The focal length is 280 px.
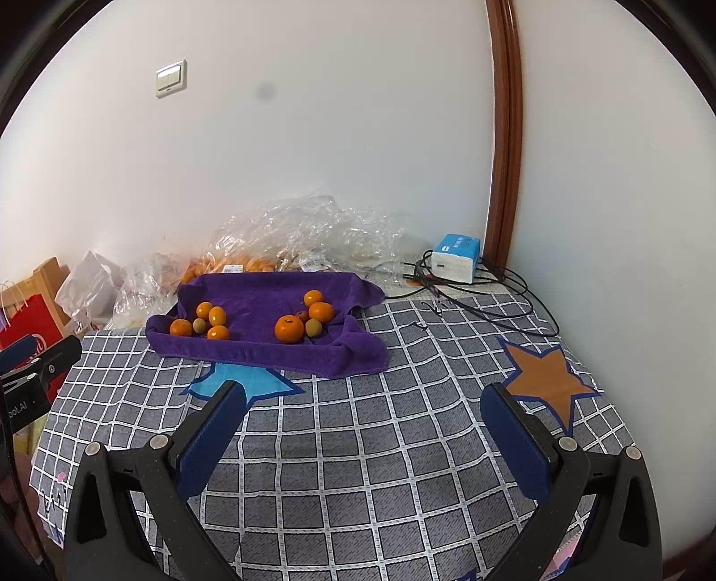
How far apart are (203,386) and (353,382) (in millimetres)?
206

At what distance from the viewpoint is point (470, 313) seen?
1.509ft

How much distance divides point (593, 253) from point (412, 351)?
372mm

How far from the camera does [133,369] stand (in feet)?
1.049

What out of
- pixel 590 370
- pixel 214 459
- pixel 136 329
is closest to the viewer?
pixel 214 459

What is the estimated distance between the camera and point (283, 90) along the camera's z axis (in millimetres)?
448

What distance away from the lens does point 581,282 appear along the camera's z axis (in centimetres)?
39.3

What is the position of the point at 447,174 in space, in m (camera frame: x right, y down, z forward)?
(0.202, -0.313, 0.593)

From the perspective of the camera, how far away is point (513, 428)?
0.256 ft

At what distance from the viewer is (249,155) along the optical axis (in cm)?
51.7

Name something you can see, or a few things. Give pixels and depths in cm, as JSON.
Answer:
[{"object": "blue-white tissue pack", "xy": [456, 259], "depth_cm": 53.0}, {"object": "purple towel", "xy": [268, 291], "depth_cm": 51.3}]

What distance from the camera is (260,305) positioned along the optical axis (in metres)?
0.473

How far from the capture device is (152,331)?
1.138ft

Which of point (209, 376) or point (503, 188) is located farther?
point (503, 188)

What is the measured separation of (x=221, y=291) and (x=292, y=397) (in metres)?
0.310

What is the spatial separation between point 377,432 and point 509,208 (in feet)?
1.985

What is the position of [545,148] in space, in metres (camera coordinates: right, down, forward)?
(0.388, -0.333, 0.424)

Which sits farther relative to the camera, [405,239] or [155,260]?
[405,239]
